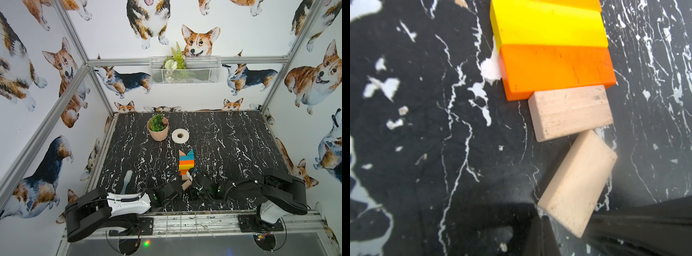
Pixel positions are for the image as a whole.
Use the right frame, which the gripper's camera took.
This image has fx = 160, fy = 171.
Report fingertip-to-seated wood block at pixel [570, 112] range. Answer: 6.8 cm
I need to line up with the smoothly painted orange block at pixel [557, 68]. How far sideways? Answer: right 1.1 cm
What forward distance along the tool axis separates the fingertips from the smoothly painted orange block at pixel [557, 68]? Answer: 4.9 cm
